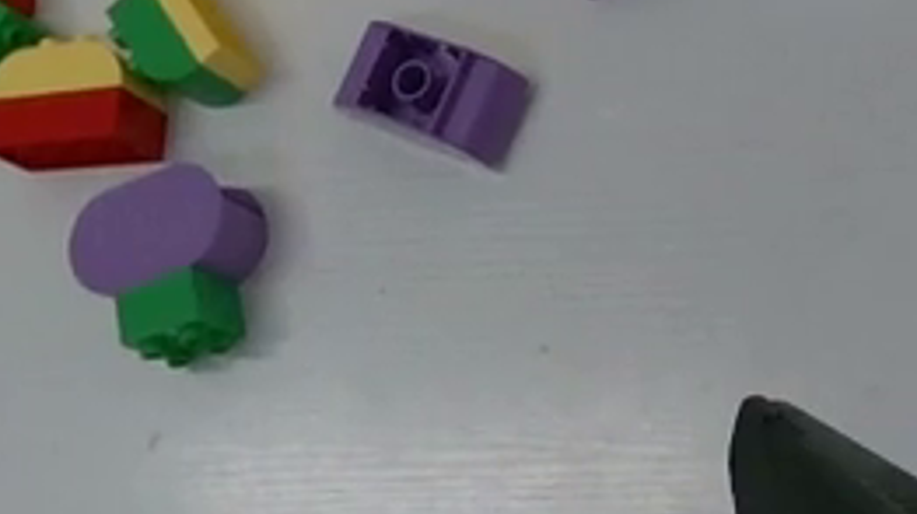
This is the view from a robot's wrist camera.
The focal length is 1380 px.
### if the fingers only open to 8 cm, is the rounded purple brick near (x=166, y=222) narrow enough for them?
A) No
B) Yes
B

### Which direction on screen, down or up, brings the rounded purple brick near (x=166, y=222) to the green brick near (x=173, y=319)?
A) down
B) up
A

